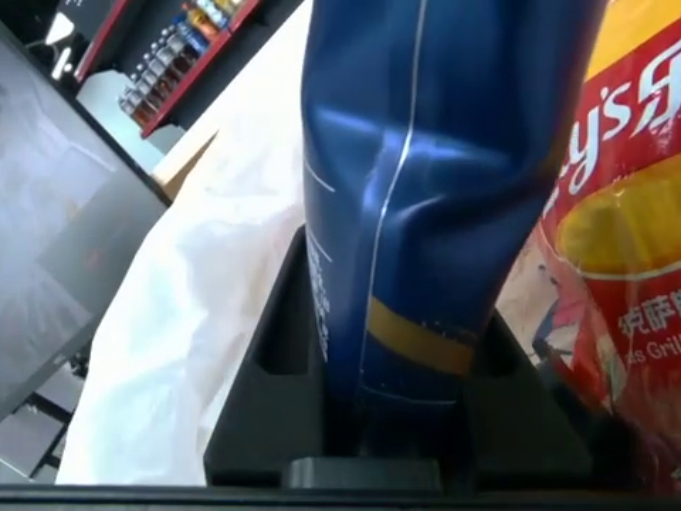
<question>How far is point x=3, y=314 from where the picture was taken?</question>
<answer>That's 50.3 cm.</answer>
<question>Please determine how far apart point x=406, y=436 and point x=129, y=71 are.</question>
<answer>Roughly 220.6 cm in a straight line.</answer>
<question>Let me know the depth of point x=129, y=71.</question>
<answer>192.8 cm or so.</answer>
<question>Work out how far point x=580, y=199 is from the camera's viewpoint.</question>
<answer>It's roughly 12.0 cm from the lens.</answer>
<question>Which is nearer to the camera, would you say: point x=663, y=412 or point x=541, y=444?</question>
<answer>Point x=541, y=444 is in front.</answer>
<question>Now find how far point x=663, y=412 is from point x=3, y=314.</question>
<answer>They're about 59.8 cm apart.</answer>
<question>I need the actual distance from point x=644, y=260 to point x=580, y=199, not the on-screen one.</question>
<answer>Approximately 2.5 cm.</answer>
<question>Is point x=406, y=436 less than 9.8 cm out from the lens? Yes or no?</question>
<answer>Yes</answer>
